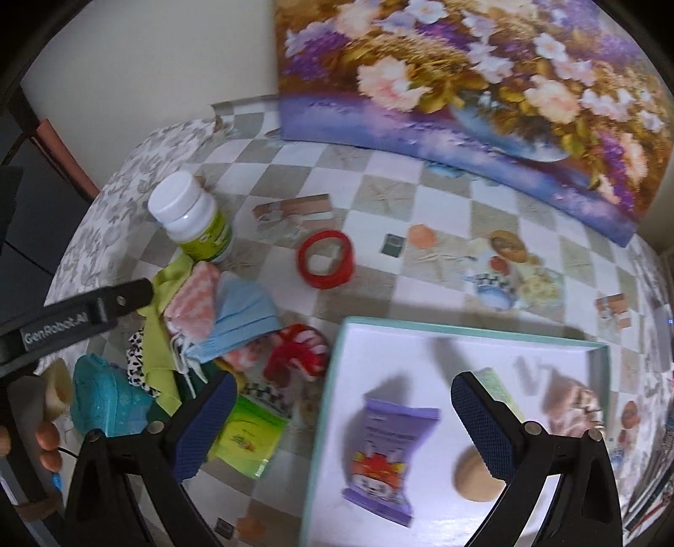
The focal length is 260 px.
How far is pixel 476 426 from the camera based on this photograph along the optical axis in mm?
79

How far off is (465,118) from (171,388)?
402mm

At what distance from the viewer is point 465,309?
0.725ft

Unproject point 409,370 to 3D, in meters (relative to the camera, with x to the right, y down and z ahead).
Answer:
(0.056, 0.062, 0.203)

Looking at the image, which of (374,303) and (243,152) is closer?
(374,303)

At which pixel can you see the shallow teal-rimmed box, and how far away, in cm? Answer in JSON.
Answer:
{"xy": [464, 333], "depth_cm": 19.1}

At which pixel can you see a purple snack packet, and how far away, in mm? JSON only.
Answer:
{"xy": [388, 455], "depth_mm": 149}

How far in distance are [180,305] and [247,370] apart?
8.3cm

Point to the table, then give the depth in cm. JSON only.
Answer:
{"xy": [379, 177], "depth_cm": 28.5}

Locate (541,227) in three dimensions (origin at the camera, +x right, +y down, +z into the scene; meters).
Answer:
(0.250, -0.087, 0.245)

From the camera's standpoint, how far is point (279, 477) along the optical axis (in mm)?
180

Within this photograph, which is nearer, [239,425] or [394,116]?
[239,425]

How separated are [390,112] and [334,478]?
15.41 inches

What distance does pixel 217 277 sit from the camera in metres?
0.223

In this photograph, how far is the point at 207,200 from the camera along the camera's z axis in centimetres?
20.3

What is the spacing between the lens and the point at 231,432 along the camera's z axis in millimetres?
175

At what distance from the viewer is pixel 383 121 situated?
10.58 inches

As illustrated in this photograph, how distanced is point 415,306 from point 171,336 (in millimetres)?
214

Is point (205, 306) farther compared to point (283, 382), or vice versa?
point (283, 382)

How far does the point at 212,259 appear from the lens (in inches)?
9.59
